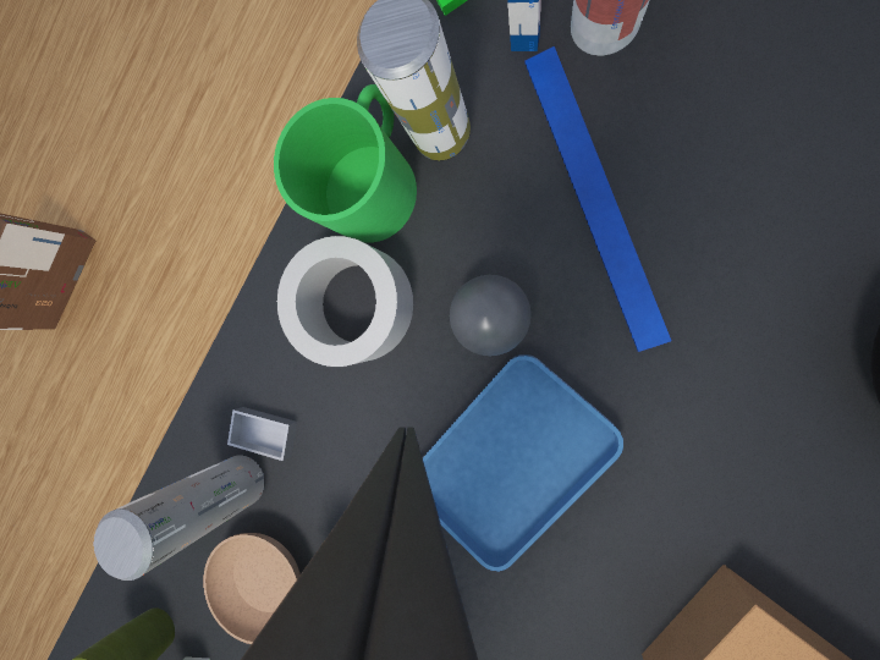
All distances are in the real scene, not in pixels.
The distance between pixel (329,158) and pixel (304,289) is 12.4 cm.
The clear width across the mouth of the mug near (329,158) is 8.4 cm.
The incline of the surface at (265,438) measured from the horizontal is 0°.
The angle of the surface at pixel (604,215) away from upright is 90°.
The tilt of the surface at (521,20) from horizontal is 90°.
